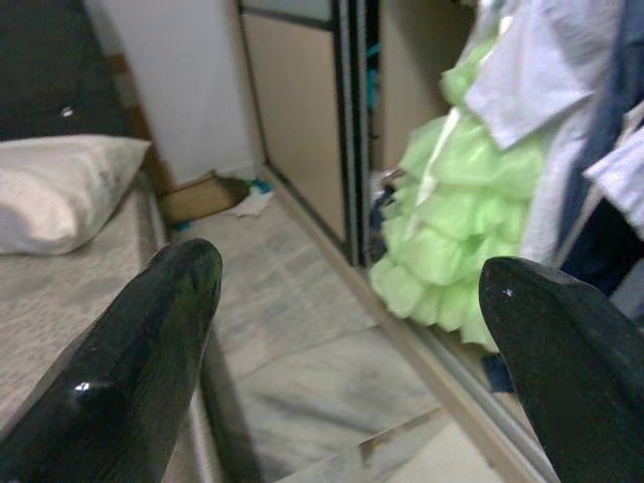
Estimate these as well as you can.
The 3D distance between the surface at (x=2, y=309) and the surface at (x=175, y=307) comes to 81.0 centimetres.
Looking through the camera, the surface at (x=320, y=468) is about 83.1 centimetres away.
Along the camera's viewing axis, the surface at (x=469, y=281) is 72.2 centimetres out.
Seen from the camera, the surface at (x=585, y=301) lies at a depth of 7.2 centimetres.
